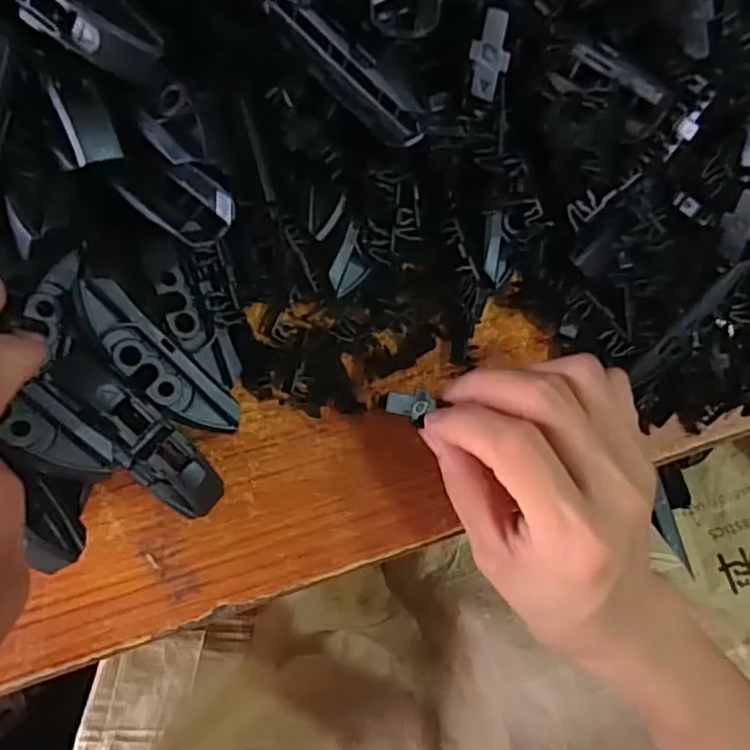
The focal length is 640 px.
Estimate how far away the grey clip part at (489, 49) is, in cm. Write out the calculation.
Endpoints: (490, 6), (489, 103)
Actual span ≈ 3.1 cm
Apparent span = sqrt((490 - 489)^2 + (103 - 6)^2) = 97 px
Distance = focal length * actual span / apparent span = 640 * 3.1 / 97 = 20.5 cm
